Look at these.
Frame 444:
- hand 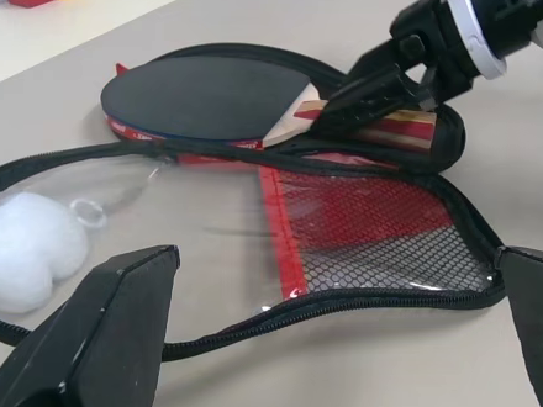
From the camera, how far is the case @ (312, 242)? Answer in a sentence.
The range from the camera to the case @ (312, 242) is 0.249 m.
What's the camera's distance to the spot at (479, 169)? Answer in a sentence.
Relative to the camera, the spot at (479, 169) sits at a depth of 0.310 m.
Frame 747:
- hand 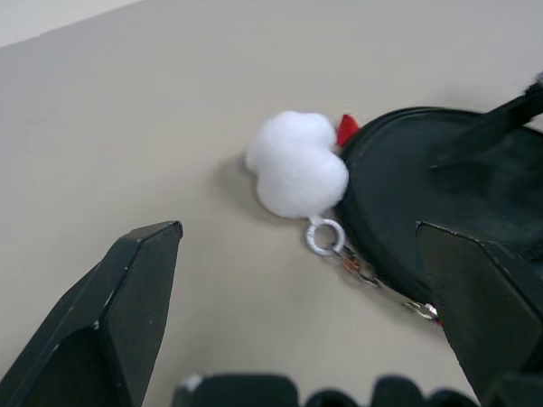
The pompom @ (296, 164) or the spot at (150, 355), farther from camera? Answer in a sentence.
Of the pompom @ (296, 164) and the spot at (150, 355), the one sitting further away is the pompom @ (296, 164).
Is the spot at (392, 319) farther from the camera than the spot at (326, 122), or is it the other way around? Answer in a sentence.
Out of the spot at (392, 319) and the spot at (326, 122), the one further from the camera is the spot at (326, 122).
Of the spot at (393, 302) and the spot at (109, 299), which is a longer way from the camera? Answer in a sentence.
Between the spot at (109, 299) and the spot at (393, 302), the one that lies farther from the camera is the spot at (393, 302).
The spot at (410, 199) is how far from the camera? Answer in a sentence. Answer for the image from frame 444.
The spot at (410, 199) lies at roughly 0.276 m from the camera.
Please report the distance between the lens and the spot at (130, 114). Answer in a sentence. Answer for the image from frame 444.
In camera coordinates, the spot at (130, 114) has a depth of 0.359 m.
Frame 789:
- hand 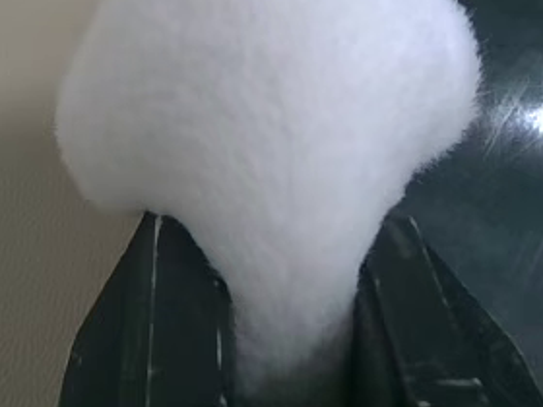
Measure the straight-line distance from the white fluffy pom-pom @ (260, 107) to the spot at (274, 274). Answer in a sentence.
Taking depth into account, the white fluffy pom-pom @ (260, 107) and the spot at (274, 274) are 0.015 m apart.
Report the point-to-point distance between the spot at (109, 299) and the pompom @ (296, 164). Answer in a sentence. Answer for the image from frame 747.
The vector from the spot at (109, 299) to the pompom @ (296, 164) has a length of 0.141 m.
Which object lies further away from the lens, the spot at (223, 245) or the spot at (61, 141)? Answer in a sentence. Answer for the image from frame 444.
Of the spot at (223, 245) and the spot at (61, 141), the one farther from the camera is the spot at (61, 141).
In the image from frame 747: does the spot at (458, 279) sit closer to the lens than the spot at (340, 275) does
Yes.
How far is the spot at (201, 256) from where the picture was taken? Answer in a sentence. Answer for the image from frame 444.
Along the camera's viewing axis, the spot at (201, 256) is 0.254 m out.
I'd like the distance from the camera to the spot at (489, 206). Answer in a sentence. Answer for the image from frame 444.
Judging by eye, the spot at (489, 206) is 0.282 m from the camera.
